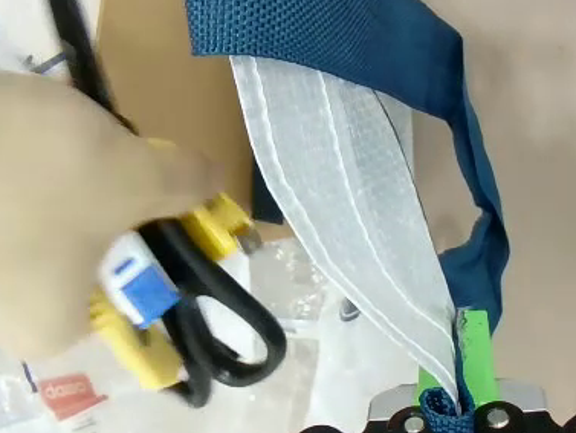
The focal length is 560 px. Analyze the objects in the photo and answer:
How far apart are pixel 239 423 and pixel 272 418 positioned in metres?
0.030

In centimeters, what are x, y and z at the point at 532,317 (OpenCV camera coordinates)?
(14.3, 6.0, 30.3)

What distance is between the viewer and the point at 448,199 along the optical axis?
0.320 meters

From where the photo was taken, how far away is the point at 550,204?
0.965 ft

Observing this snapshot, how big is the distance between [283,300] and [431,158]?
13.5 centimetres

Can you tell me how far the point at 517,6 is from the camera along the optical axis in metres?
0.294

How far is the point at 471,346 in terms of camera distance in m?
0.125

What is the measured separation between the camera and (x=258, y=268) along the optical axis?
372mm

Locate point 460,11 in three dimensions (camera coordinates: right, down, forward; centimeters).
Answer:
(10.2, -12.5, 31.0)

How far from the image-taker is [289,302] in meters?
0.368

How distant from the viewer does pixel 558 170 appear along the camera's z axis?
0.954ft

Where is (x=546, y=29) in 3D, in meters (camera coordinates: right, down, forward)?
(0.147, -0.110, 0.287)

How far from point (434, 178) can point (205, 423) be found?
0.254 meters

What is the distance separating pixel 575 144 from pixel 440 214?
90 millimetres

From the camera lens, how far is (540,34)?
28.9 centimetres

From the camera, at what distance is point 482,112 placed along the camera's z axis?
0.309m
